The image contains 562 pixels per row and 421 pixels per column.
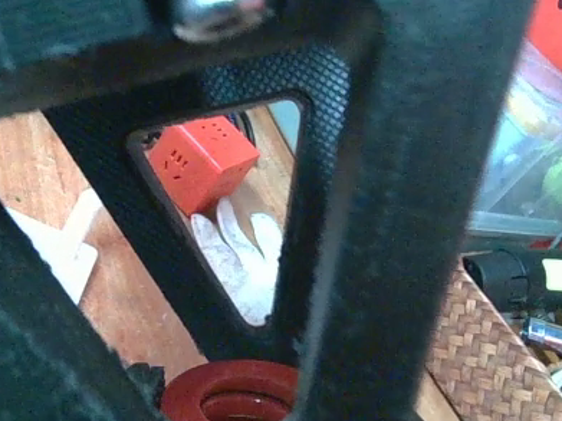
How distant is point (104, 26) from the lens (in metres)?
0.04

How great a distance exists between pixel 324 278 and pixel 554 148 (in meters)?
0.45

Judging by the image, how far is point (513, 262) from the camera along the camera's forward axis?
46.8cm

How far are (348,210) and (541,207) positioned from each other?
20.64 inches

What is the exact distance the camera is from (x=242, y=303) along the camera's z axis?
1.353ft

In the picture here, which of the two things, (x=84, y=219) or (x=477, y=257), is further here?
(x=477, y=257)

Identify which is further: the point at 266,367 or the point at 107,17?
the point at 266,367

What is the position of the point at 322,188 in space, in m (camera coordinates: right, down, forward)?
(0.008, -0.004, 0.106)

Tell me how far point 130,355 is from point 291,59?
0.910 ft

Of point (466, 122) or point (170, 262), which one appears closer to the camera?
point (466, 122)

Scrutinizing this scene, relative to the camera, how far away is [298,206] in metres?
0.11

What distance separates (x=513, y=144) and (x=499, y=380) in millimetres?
181

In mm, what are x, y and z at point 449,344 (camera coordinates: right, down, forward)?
(137, 109, 470)

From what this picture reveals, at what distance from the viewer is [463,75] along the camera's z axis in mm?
37

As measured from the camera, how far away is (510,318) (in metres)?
0.47

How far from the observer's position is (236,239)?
0.45 m

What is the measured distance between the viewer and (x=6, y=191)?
36.4 centimetres

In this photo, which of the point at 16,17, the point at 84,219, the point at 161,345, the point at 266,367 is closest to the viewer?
the point at 16,17

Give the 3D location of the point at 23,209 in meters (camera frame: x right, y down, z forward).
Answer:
(-0.172, -0.001, 0.363)

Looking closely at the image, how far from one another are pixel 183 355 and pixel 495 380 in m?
0.24

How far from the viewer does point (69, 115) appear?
4.15 inches

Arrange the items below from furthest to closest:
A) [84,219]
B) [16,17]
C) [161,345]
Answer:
[161,345] → [84,219] → [16,17]

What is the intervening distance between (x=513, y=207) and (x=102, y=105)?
1.475 ft
